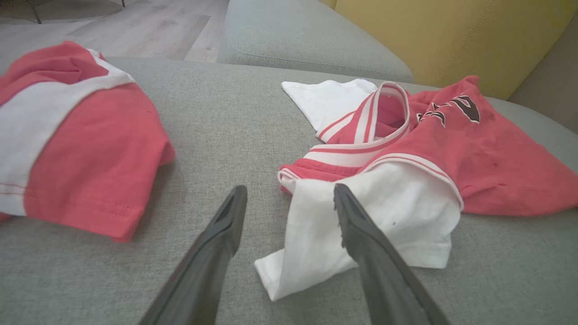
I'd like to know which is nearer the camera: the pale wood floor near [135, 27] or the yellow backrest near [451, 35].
yellow backrest
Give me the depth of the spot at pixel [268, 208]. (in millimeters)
160
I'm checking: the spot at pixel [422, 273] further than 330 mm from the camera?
no
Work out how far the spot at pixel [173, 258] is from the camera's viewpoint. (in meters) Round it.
0.13
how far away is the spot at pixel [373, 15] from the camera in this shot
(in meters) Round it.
0.92
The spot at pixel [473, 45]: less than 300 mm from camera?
no
